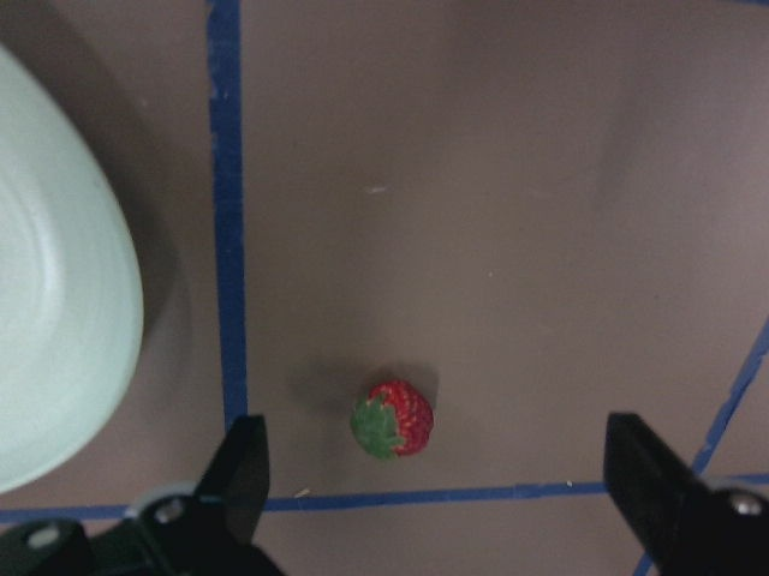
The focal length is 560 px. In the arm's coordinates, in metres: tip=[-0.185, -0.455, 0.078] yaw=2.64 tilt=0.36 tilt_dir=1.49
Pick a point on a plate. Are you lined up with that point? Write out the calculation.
Plate: pixel (70, 285)
Going straight down, the gripper lands at: (398, 291)
Error right in the picture ≈ -0.114 m
Error up in the picture ≈ 0.020 m
Picture right, in the arm's axes = (cos(yaw), sin(yaw)) = (cos(2.64), sin(2.64)) = (-0.877, 0.481)
Picture up, in the arm's axes = (-sin(yaw), cos(yaw)) = (-0.481, -0.877)
Move = error right × picture right + error up × picture up = -0.114 × (-0.877, 0.481) + 0.020 × (-0.481, -0.877) = (0.090, -0.072) m
Target = tip + move = (-0.185, -0.455) + (0.090, -0.072) = (-0.095, -0.527) m
Length of the move = √(0.090² + (-0.072)²) = 0.115 m
Lined up (within 0.02 m)? 0.115 ≥ 0.02, so no
